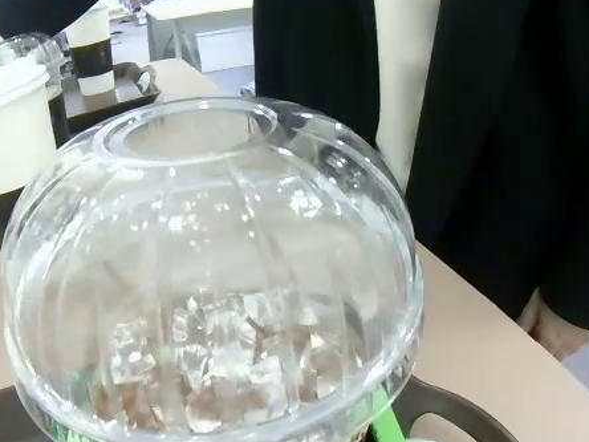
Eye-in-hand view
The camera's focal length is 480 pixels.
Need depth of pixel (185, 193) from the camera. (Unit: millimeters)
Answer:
Approx. 90 millimeters.
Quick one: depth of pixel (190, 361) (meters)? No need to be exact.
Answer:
Approx. 0.08 meters.
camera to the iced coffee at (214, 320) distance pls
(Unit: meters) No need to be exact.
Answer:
Approx. 0.08 meters.
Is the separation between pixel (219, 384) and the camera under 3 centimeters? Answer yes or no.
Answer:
No.
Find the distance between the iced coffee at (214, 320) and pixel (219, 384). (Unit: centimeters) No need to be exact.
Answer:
Approx. 1 centimeter.
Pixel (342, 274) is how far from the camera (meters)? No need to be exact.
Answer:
Approx. 0.09 meters.
